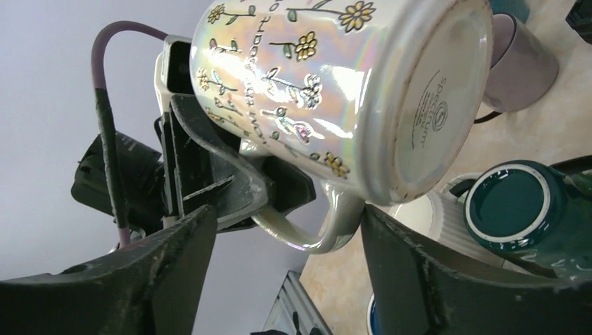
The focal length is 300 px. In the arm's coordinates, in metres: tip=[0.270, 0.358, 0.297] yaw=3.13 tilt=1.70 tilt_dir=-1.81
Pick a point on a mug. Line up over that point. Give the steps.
Mug: pixel (342, 80)
Going straight down, the gripper lands at: (288, 211)
Gap right in the picture: about 0.070 m
Gap up in the picture: about -0.015 m (as if seen from straight overhead; perspective puts the point's pixel above the landing spot)
Picture right, in the arm's axes = (cos(yaw), sin(yaw)) = (cos(3.13), sin(3.13)) = (-1.000, 0.012)
Picture up, in the arm's axes = (-sin(yaw), cos(yaw)) = (-0.012, -1.000)
Move = gap right * picture right + gap up * picture up = 0.070 * (-1.000, 0.012) + (-0.015) * (-0.012, -1.000) = (-0.070, 0.016) m
Target = tip + move = (0.270, 0.358) + (-0.070, 0.016) = (0.200, 0.374) m
Length of the move = sqrt((-0.070)^2 + 0.016^2) = 0.072 m
Lined up before the move (within 0.02 m)? 0.072 >= 0.02, so no
